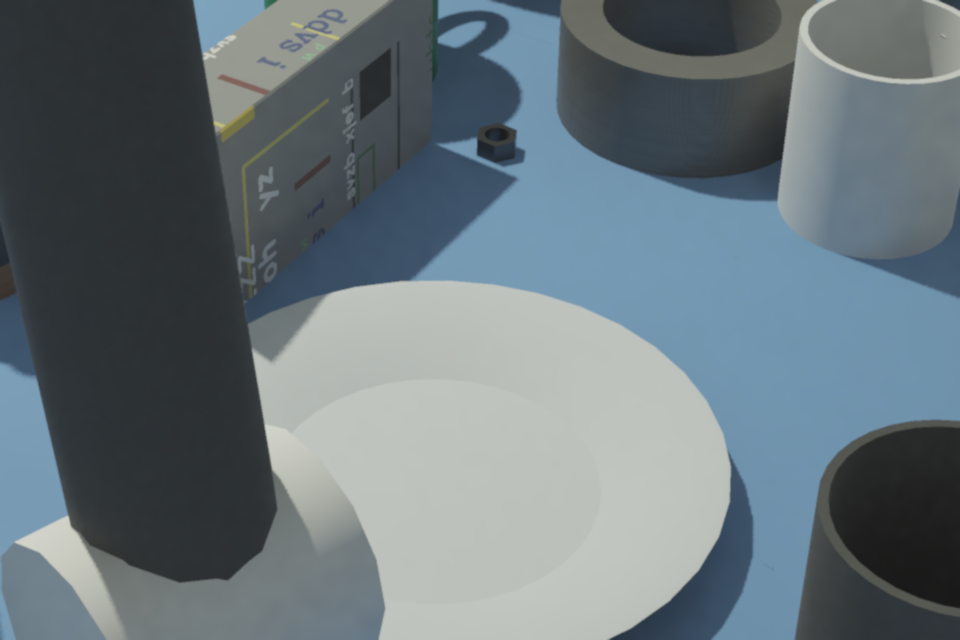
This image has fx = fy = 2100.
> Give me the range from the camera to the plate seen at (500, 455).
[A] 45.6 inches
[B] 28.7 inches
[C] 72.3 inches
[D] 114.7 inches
B
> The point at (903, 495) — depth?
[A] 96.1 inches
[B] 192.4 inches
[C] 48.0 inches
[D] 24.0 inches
D
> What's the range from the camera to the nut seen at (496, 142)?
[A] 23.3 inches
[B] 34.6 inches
B
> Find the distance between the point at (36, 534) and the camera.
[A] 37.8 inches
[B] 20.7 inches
B
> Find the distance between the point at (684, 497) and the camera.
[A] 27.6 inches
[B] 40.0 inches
A
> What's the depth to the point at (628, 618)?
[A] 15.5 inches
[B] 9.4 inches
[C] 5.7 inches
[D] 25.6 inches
D
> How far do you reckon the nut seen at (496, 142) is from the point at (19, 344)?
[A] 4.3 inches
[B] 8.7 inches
B
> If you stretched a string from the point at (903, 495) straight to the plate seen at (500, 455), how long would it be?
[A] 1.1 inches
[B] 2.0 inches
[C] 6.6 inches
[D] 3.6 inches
C
